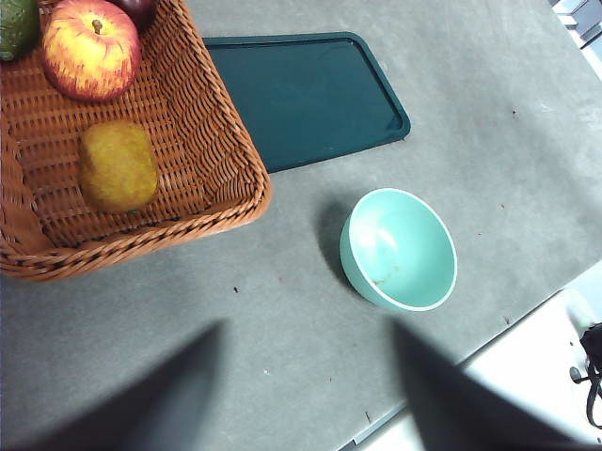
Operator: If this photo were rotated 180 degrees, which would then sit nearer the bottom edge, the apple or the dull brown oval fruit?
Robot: the apple
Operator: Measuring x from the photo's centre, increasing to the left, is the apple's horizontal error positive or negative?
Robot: positive
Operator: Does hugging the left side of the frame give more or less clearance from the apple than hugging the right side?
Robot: less
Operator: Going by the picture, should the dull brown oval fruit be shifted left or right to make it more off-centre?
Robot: left
